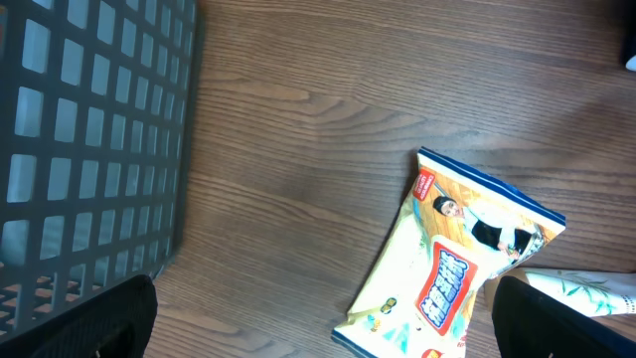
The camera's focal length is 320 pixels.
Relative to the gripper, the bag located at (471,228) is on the right.
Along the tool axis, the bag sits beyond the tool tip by 16 centimetres.
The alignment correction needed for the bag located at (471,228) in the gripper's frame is 13 centimetres to the right and 9 centimetres down.
